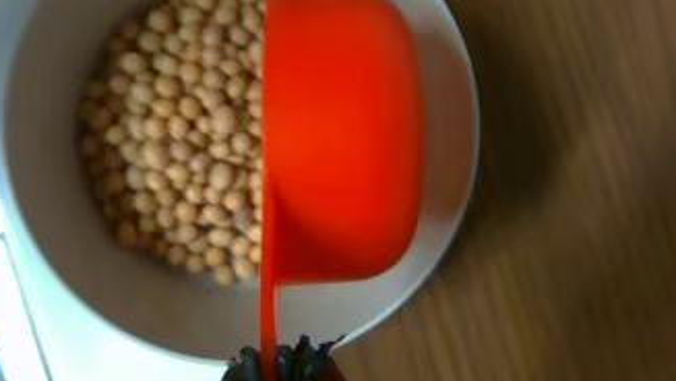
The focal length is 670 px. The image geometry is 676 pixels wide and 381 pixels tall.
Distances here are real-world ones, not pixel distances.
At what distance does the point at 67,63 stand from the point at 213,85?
41mm

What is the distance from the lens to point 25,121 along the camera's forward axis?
164 millimetres

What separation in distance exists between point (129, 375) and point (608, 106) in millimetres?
201

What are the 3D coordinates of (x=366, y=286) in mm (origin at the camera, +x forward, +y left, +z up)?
(179, -7, -25)

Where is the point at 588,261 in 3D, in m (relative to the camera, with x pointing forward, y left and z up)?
(0.266, -0.093, -0.027)

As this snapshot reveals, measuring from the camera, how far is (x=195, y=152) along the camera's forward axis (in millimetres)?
191

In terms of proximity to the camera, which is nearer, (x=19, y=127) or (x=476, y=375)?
(x=19, y=127)

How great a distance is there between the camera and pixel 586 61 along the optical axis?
0.861 ft

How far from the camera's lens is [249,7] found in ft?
0.646

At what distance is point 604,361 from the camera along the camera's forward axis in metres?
0.268

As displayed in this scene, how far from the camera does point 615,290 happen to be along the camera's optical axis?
0.878 feet

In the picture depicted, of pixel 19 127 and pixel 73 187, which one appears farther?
pixel 73 187

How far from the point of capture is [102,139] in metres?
0.192

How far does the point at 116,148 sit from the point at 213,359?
70 mm

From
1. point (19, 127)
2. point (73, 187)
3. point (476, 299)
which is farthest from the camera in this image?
point (476, 299)

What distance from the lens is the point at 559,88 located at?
26.1cm

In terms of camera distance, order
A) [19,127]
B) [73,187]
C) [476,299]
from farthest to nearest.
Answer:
[476,299], [73,187], [19,127]

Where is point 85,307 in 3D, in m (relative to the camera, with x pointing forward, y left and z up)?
(0.160, 0.062, -0.029)

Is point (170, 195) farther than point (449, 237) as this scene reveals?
Yes

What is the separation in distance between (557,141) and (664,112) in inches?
1.69

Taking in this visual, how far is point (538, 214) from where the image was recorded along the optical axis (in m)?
0.262

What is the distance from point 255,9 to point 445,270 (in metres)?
0.122

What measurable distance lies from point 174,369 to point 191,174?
2.90 inches
